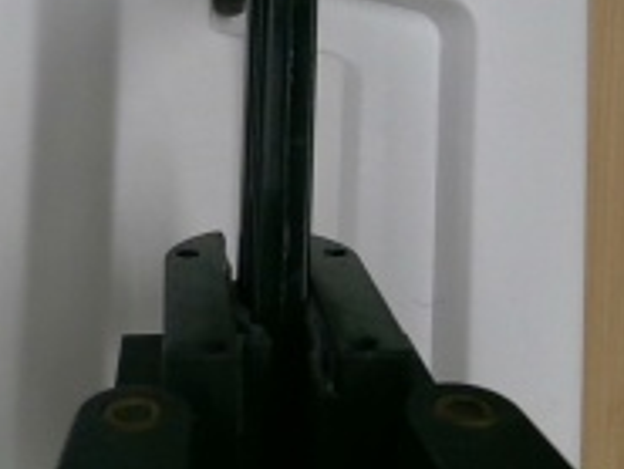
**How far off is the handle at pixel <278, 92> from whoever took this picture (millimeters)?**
93 mm

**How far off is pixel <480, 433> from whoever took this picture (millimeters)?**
70 mm

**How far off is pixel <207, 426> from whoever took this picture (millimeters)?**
76 mm

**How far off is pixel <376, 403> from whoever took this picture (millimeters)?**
77 mm

